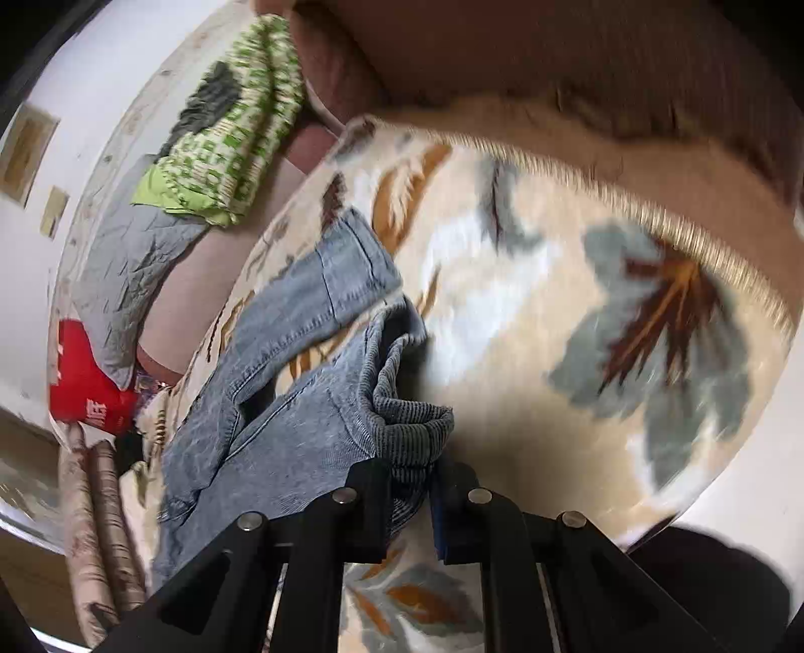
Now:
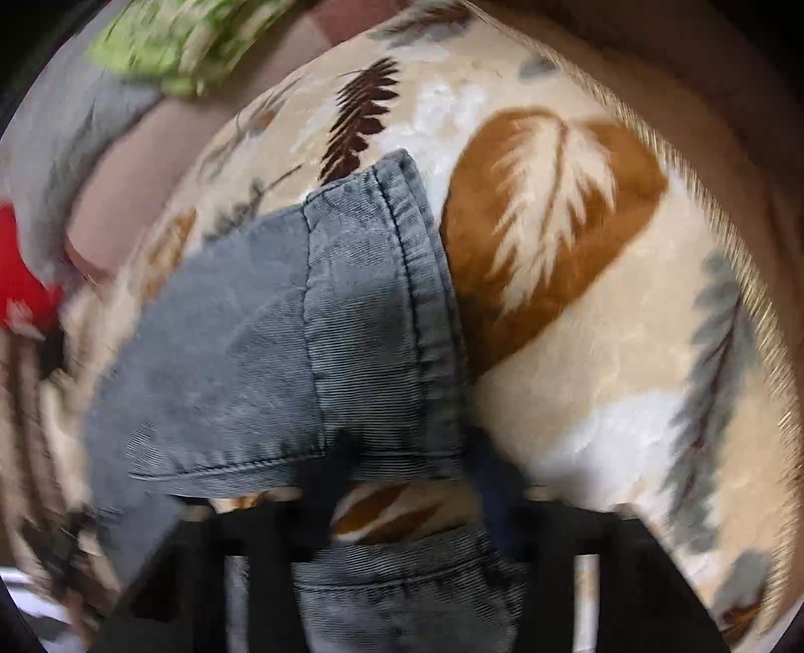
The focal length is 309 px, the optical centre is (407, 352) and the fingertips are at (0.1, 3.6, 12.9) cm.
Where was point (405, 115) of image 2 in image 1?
[351, 195]
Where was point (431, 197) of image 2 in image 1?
[367, 219]
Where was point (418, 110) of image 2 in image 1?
[355, 190]
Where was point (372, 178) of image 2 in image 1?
[341, 223]
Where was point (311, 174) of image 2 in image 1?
[317, 238]
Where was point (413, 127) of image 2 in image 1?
[355, 198]
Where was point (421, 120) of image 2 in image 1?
[357, 194]
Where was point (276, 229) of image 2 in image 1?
[305, 264]
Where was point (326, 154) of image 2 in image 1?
[321, 227]
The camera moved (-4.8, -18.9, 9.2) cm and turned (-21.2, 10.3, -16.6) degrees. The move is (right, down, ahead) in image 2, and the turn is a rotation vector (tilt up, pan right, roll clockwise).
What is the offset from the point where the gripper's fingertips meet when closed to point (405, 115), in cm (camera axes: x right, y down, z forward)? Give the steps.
Same point in image 1: (351, 195)
Lens distortion: large, but it mostly cancels out here
Without the rotation = (351, 195) rotated by (21.2, -10.3, 16.6) degrees = (349, -30)
Parallax in y = -30 − 115 = -145 px
Pixels from centre = -30 − 352 = -382 px
Depth = (focal length × move down − pixels from centre × move ahead) ÷ parallax = (309 × (-18.9) − (-382) × 9.2) ÷ (-145) = (-5840.1 − (-3514.4)) ÷ (-145) = -2325.7 ÷ (-145) = 16.0 cm
Right of the camera ≈ -0.1 cm
Down from the camera ≈ -15.8 cm
From the fingertips = (right, down, depth) − fingertips = (-0.1, -15.8, 16.0) − (0.1, 3.6, 12.9) = (-0.2, -19.4, 3.1) cm
Between the fingers? no
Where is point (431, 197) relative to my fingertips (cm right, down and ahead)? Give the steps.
Same point in image 1: (367, 219)
Lens distortion: too large to triangulate
Estimated depth ≈ 14.2 cm
Right of the camera ≈ 1.2 cm
Down from the camera ≈ -7.9 cm
From the fingertips = (right, down, depth) − fingertips = (1.2, -7.9, 14.2) − (0.1, 3.6, 12.9) = (1.1, -11.5, 1.3) cm
Between the fingers? no
